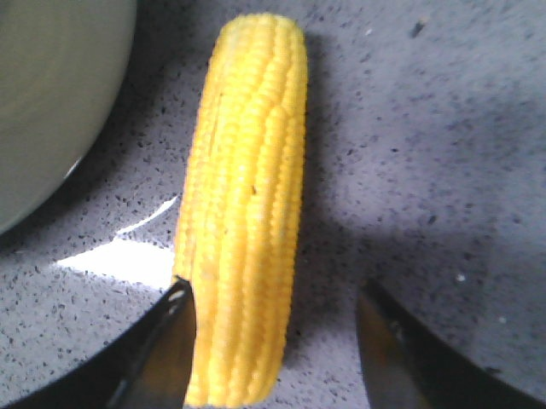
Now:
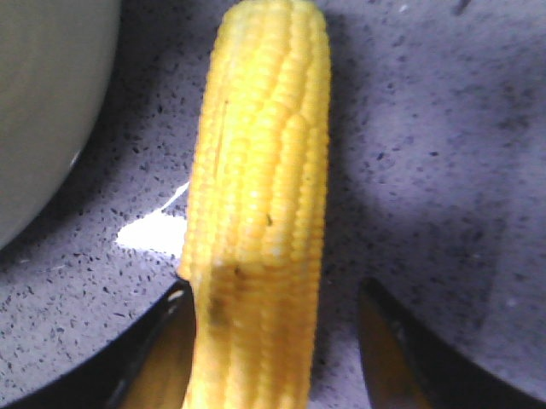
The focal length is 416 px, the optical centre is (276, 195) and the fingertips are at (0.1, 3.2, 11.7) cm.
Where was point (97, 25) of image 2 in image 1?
[116, 35]
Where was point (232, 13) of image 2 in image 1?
[228, 26]
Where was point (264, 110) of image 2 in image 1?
[252, 101]
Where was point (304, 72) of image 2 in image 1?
[285, 73]
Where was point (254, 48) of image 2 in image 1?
[245, 52]
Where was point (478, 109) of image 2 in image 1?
[431, 113]
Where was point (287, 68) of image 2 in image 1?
[272, 69]
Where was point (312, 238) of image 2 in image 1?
[290, 210]
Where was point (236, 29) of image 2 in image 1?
[231, 38]
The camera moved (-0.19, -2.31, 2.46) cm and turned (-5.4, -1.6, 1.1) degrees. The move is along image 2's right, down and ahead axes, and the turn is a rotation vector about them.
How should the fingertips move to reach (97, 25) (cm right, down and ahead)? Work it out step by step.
Match in image 1: (116, 35)
Lens distortion: small
Without the rotation = (116, 35) rotated by (5.4, 1.6, -1.1) degrees = (119, -7)
Disparity in y = -7 - 25 = -32 px
Pixels from centre = -7 - 195 = -202 px
Depth = (focal length * move down - pixels from centre * move ahead) / disparity = (416 * (-2.31) - (-202) * 2.46) / (-32) = (-960.96 - (-496.92)) / (-32) = -464.04 / (-32) = 14.5 cm
Right of the camera = (x - centre x) * depth / focal length = (97 - 276) * 14.5 / 416 = -6.2 cm
Down from the camera = (y - centre y) * depth / focal length = (25 - 195) * 14.5 / 416 = -5.9 cm
Offset = (right, down, depth) - fingertips = (-6.2, -5.9, 14.5) - (0.1, 3.2, 11.7) = (-6.3, -9.1, 2.8) cm
Between the fingers? no
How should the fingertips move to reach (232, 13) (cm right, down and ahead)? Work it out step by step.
Match in image 1: (228, 26)
Lens distortion: small
Without the rotation = (228, 26) rotated by (5.4, 1.6, -1.1) degrees = (234, -20)
Disparity in y = -20 - 13 = -33 px
Pixels from centre = -20 - 195 = -215 px
Depth = (focal length * move down - pixels from centre * move ahead) / disparity = (416 * (-2.31) - (-215) * 2.46) / (-33) = (-960.96 - (-528.9)) / (-33) = -432.06 / (-33) = 13.1 cm
Right of the camera = (x - centre x) * depth / focal length = (232 - 276) * 13.1 / 416 = -1.4 cm
Down from the camera = (y - centre y) * depth / focal length = (13 - 195) * 13.1 / 416 = -5.7 cm
Offset = (right, down, depth) - fingertips = (-1.4, -5.7, 13.1) - (0.1, 3.2, 11.7) = (-1.5, -8.9, 1.4) cm
Between the fingers? no
